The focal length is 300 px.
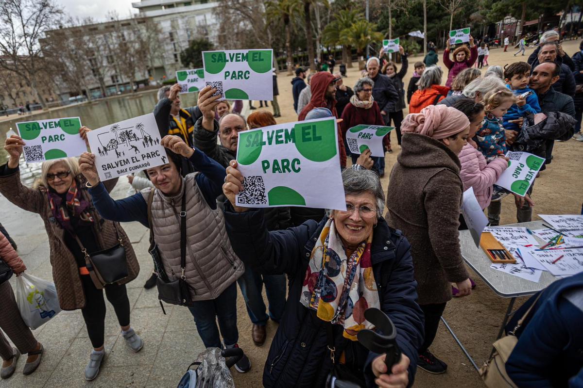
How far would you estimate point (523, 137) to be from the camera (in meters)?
3.20

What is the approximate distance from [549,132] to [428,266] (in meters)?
2.23

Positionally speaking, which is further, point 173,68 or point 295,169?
point 173,68

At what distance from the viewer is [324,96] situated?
13.4 ft

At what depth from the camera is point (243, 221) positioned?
1452mm

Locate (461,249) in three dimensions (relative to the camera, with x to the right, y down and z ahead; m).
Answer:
(1.31, 0.43, 2.34)

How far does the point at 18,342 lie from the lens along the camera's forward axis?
273 centimetres

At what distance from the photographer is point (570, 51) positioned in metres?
17.3

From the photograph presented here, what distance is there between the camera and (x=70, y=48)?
4616cm

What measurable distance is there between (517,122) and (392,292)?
2.87m

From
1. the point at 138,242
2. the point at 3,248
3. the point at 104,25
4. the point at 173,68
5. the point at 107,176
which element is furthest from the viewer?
the point at 173,68

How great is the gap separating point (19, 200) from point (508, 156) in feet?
13.9

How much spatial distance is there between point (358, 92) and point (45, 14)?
145 ft

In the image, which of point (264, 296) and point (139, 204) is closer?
point (139, 204)

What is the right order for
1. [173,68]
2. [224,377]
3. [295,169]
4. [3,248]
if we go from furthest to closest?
[173,68] → [3,248] → [224,377] → [295,169]

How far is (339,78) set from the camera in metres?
6.05

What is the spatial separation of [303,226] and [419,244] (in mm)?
825

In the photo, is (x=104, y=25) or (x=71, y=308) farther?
(x=104, y=25)

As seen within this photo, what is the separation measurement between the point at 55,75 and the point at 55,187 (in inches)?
2192

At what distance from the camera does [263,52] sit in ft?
7.20

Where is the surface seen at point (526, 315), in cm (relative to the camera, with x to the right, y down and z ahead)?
(100, 51, 128)

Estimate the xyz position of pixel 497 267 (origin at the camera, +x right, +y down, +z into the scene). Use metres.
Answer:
(1.42, 0.51, 2.09)

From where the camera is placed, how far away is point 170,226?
6.84 ft
